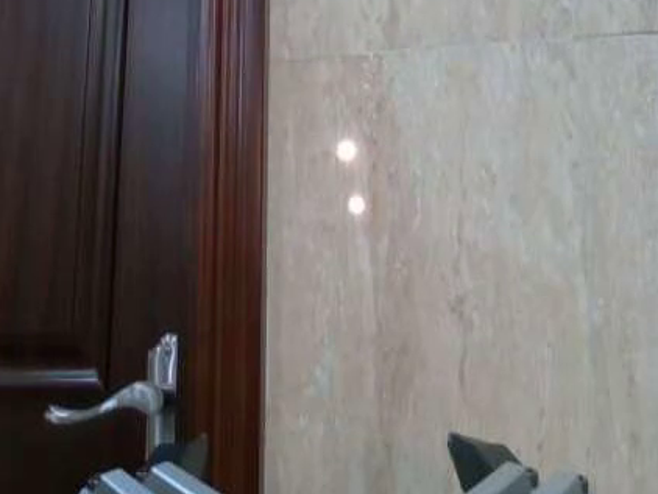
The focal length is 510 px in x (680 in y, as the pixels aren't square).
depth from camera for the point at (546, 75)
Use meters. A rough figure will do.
Close to 0.43 meters.
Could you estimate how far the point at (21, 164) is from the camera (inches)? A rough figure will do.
Around 22 inches.
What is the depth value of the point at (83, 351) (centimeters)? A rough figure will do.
52 centimeters from the camera.
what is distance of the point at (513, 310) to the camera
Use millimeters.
Approximately 399 millimeters.
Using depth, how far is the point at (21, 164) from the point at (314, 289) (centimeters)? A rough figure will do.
That's roughly 39 centimeters.
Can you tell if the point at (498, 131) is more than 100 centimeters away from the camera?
no
